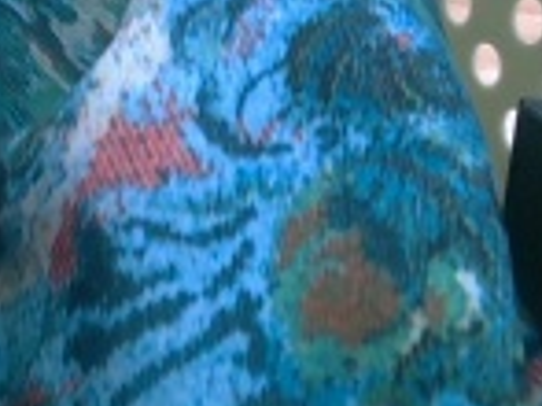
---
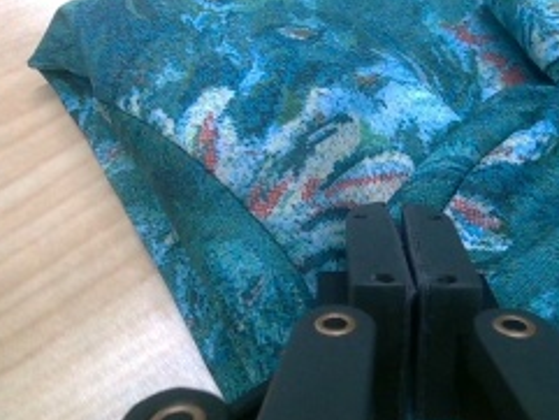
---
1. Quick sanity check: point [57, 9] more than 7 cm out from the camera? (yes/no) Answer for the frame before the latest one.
yes
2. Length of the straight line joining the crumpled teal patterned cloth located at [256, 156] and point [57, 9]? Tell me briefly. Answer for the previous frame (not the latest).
approx 8.0 cm
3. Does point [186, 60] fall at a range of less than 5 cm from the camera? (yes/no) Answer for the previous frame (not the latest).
no
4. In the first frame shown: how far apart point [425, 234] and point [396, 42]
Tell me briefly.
About 2.3 cm, straight-line.
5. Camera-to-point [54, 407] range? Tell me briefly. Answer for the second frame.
10.4 cm, roughly.
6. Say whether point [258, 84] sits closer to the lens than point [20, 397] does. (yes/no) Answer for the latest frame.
no
